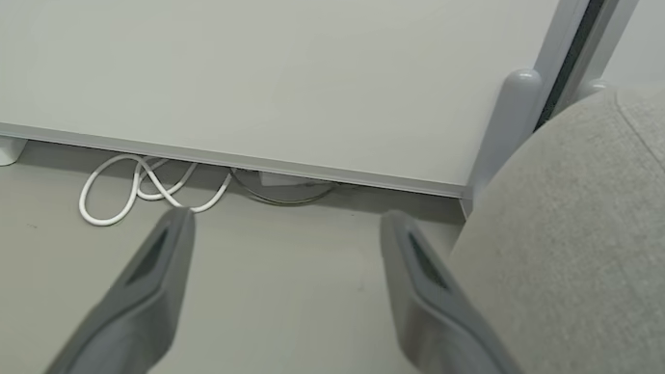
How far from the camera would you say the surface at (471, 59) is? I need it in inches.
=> about 21.0 in
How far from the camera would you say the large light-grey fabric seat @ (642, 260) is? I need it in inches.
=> about 6.9 in
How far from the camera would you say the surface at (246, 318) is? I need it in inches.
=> about 20.0 in
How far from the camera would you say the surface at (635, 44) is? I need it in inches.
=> about 20.3 in
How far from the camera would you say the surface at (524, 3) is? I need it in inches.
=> about 19.6 in
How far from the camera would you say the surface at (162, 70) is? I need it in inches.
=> about 22.0 in
